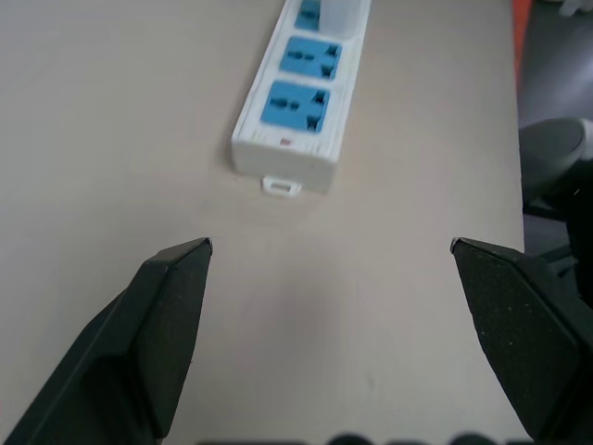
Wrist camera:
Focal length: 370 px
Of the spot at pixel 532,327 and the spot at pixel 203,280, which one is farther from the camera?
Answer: The spot at pixel 203,280.
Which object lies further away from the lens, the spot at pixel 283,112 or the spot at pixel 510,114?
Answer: The spot at pixel 510,114 is further.
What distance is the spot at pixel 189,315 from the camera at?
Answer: Estimated at 8 cm.
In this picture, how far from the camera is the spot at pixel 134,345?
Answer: 6 cm from the camera.
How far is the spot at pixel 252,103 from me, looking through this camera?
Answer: 20 cm.
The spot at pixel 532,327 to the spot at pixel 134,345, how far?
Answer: 7 cm
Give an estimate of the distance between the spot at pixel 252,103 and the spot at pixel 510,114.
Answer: Best guess: 18 cm.
